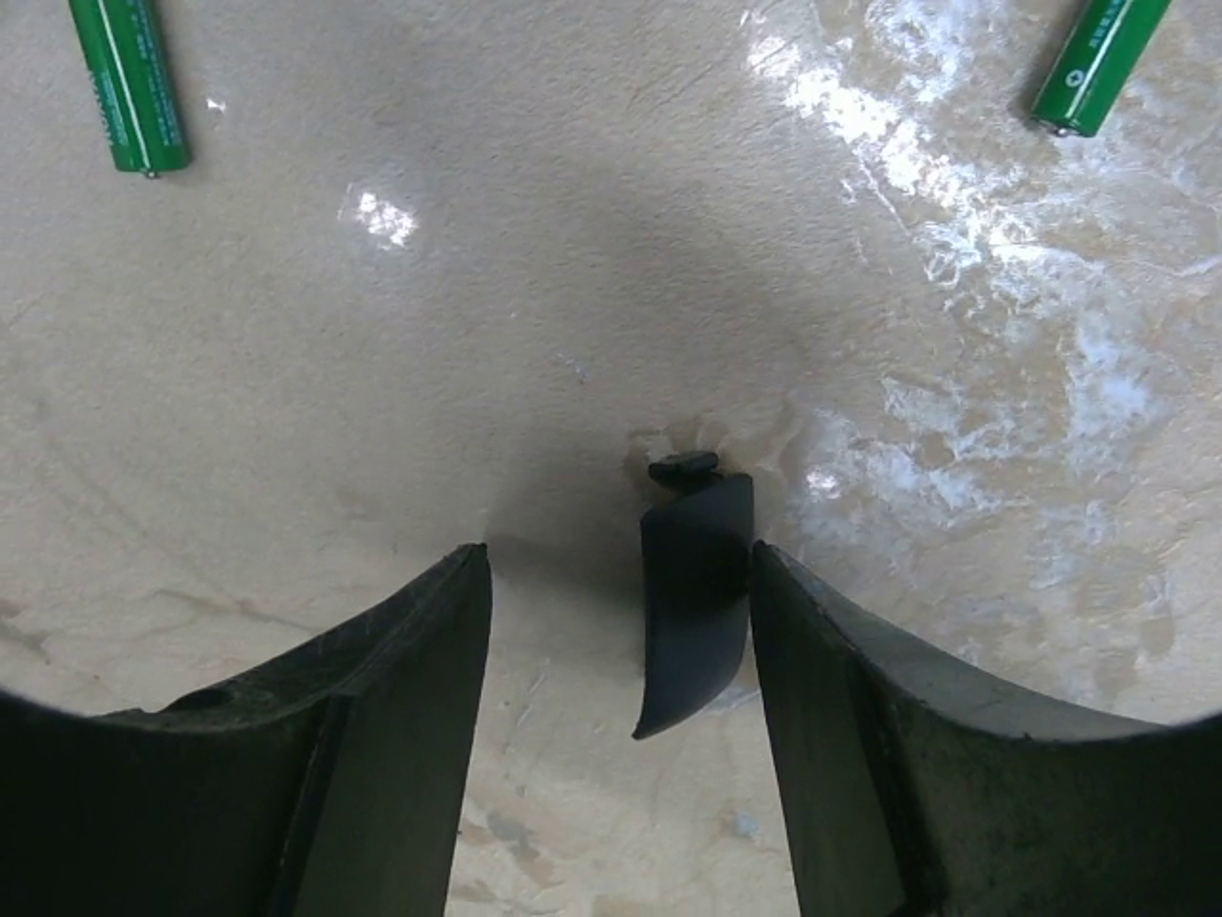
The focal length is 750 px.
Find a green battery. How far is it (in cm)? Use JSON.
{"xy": [121, 42], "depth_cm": 10.8}
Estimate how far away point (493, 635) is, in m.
0.17
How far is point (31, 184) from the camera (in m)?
0.12
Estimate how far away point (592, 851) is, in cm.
19.7
